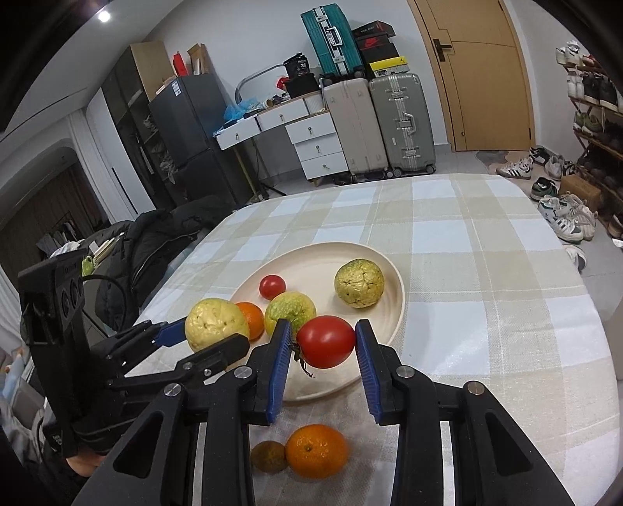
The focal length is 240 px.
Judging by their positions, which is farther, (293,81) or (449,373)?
(293,81)

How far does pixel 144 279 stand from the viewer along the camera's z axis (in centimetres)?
66.2

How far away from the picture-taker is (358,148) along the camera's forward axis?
1720mm

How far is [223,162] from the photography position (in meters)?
2.030

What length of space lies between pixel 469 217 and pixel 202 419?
403mm

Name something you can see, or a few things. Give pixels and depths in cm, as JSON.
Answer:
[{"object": "dark jacket", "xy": [155, 241], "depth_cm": 73.3}, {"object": "checked cloth", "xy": [487, 249], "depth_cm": 25.9}, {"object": "small brown fruit", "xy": [268, 456], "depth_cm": 13.5}, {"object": "red tomato", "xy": [326, 341], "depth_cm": 11.1}]

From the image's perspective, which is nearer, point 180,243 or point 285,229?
point 285,229

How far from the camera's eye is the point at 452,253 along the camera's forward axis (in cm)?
27.5

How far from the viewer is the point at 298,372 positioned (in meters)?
0.215

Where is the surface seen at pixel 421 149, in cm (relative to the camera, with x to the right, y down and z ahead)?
(75.9, -92.5, 156.2)

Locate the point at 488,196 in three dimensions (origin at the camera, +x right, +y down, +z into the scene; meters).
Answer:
(0.308, -0.135, 0.352)

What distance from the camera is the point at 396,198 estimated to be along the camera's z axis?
0.433 m

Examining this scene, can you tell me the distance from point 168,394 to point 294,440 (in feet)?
0.371

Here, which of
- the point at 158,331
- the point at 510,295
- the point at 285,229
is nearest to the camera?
the point at 158,331

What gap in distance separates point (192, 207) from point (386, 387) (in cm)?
111.2

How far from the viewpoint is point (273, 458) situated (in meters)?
0.134

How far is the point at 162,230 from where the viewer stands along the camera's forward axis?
2.580ft

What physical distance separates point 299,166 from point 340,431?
2.421 meters
